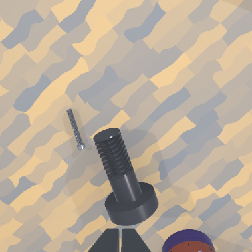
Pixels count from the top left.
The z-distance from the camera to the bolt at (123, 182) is 9 in.
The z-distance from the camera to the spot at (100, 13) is 9 in.
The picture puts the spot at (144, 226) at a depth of 11 in.
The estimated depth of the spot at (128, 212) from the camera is 9 in.
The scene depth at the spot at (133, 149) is 10 in.
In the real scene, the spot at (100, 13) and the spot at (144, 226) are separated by 7 in, point to point.
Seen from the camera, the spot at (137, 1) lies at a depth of 9 in.
